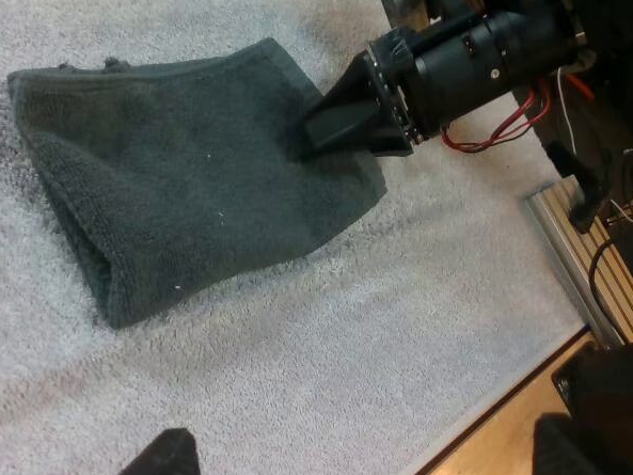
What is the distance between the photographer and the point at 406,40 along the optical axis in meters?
0.364

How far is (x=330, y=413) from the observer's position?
15.10 inches

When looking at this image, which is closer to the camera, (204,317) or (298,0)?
(204,317)

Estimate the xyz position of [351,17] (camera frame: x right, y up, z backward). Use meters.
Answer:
(0.028, 0.175, -0.520)

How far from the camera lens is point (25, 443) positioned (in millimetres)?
291

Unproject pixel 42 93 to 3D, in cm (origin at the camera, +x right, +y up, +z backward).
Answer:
(-13.9, 7.3, -33.7)

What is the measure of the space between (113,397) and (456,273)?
0.904 ft

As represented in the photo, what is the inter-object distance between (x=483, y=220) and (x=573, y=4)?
22.4cm

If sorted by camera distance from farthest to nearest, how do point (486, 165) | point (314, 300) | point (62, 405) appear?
point (486, 165) > point (314, 300) > point (62, 405)

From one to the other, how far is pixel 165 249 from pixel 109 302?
39mm

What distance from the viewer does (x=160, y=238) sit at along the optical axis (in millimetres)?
343

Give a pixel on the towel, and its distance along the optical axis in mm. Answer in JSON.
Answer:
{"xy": [193, 170], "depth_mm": 379}

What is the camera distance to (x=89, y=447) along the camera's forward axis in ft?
0.999

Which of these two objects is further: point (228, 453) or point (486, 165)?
point (486, 165)

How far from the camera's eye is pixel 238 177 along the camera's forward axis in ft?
1.302

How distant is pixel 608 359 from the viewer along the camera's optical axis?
47.6 centimetres

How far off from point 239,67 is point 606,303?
36.0cm

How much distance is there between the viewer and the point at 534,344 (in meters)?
0.517
